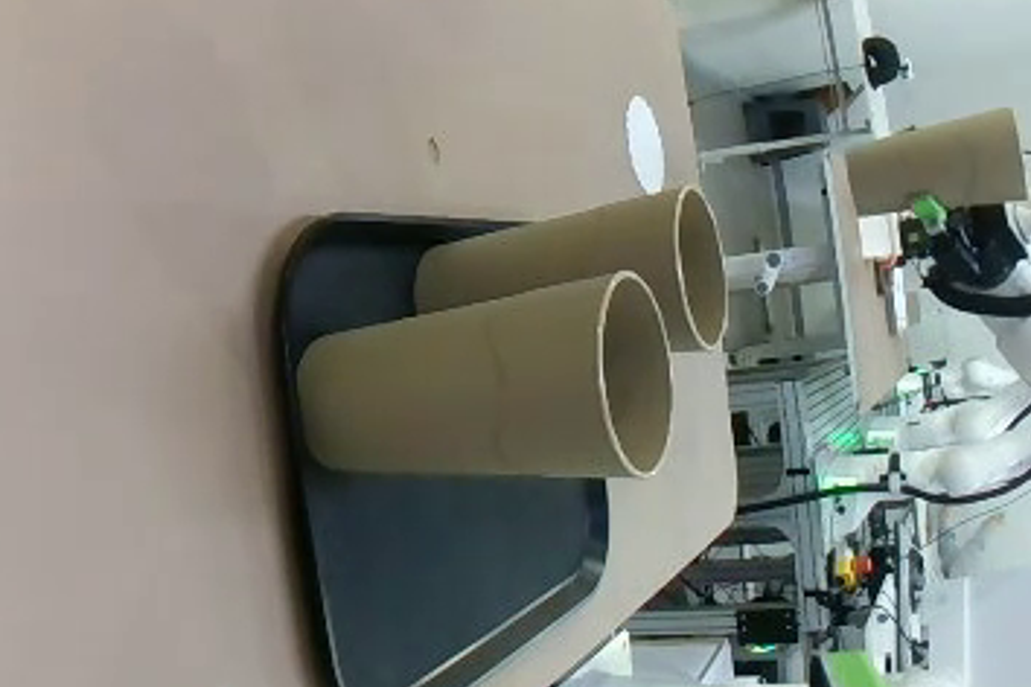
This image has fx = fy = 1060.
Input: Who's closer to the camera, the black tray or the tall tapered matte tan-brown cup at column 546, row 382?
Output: That's the tall tapered matte tan-brown cup.
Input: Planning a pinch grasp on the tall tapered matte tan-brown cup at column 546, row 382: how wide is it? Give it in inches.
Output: About 2.8 inches.
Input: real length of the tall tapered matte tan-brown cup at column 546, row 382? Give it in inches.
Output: 6.6 inches end to end.
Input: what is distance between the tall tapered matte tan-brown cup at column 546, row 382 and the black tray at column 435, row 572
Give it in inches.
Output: Roughly 8.2 inches.
